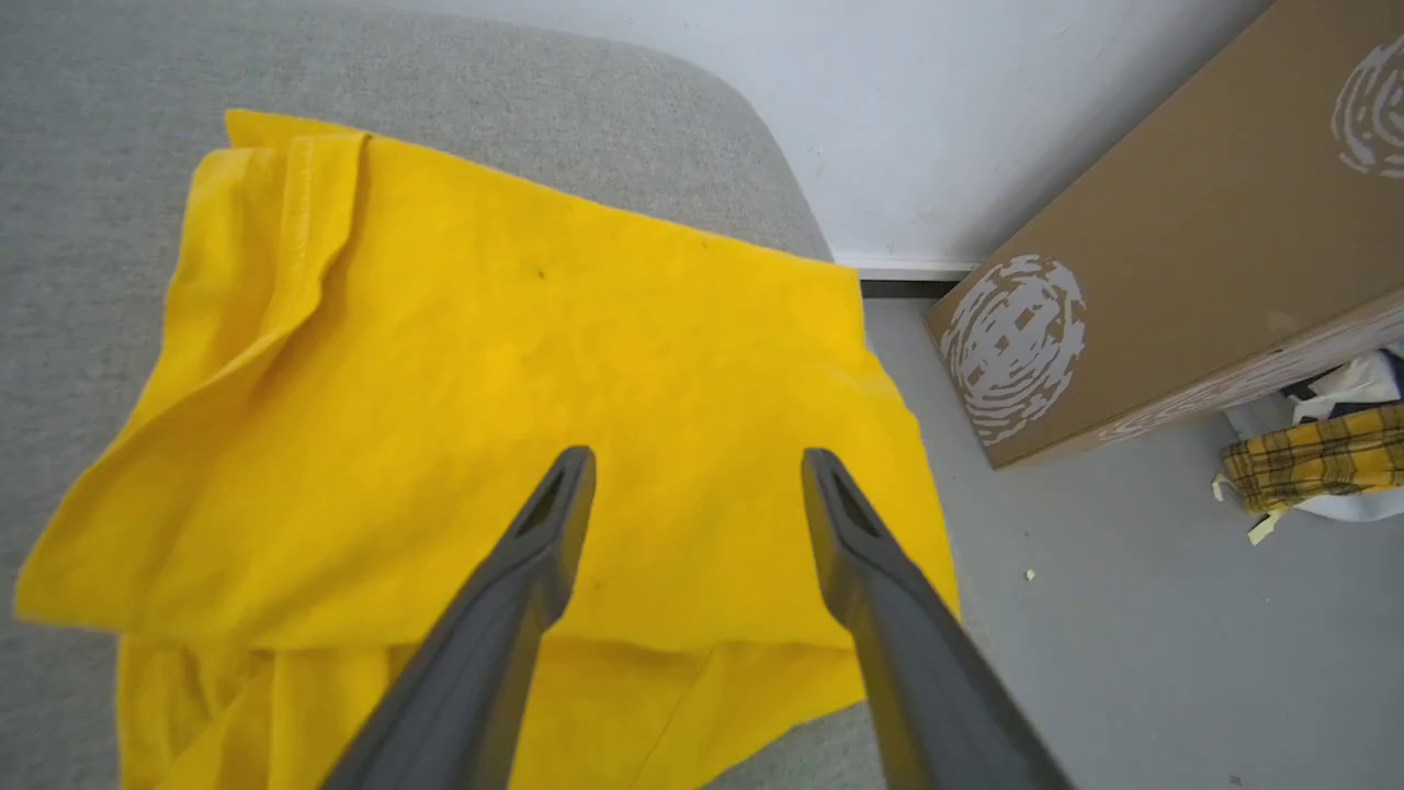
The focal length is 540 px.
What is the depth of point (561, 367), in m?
0.143
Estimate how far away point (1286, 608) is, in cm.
74.0
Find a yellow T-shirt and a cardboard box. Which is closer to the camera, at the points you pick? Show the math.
Yellow T-shirt: at (494, 362), depth ≈ 13.6 cm
Cardboard box: at (1185, 252), depth ≈ 48.2 cm
Compare the depths: 13.6 < 48.2
Answer: yellow T-shirt
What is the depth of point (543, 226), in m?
0.163
